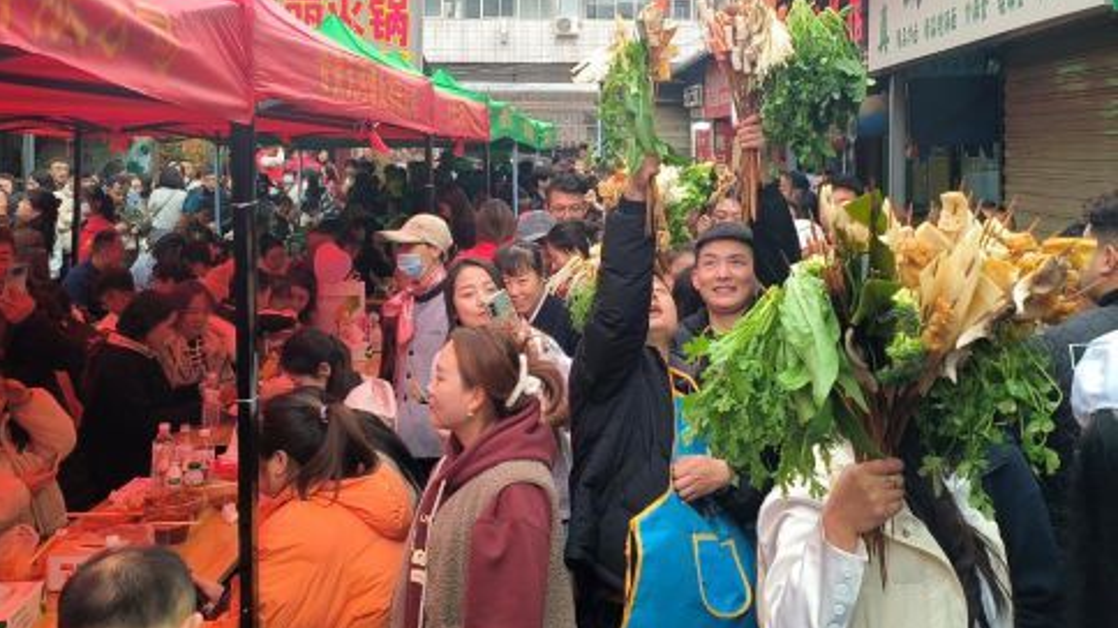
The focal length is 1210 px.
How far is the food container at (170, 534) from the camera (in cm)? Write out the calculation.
Opposite edges: (150, 525), (191, 525)
Physical size ≈ 14.9 cm
Apparent size = 191 − 150 = 41 px
Distance = focal length × physical size / apparent size = 1210 × 14.9 / 41 = 439.7 cm
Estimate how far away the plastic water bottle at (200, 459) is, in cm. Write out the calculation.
Opposite edges: (206, 427), (194, 485)
Physical size ≈ 24.0 cm
Apparent size = √((206 − 194)² + (485 − 427)²) = 59 px
Distance = focal length × physical size / apparent size = 1210 × 24.0 / 59 = 492.2 cm
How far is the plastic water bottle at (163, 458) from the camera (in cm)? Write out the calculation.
Opposite edges: (164, 422), (160, 486)
Physical size ≈ 25.5 cm
Apparent size = √((164 − 160)² + (486 − 422)²) = 64 px
Distance = focal length × physical size / apparent size = 1210 × 25.5 / 64 = 482.1 cm
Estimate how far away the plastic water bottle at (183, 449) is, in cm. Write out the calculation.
Opposite edges: (186, 424), (182, 480)
Physical size ≈ 23.1 cm
Apparent size = √((186 − 182)² + (480 − 424)²) = 56 px
Distance = focal length × physical size / apparent size = 1210 × 23.1 / 56 = 499.1 cm
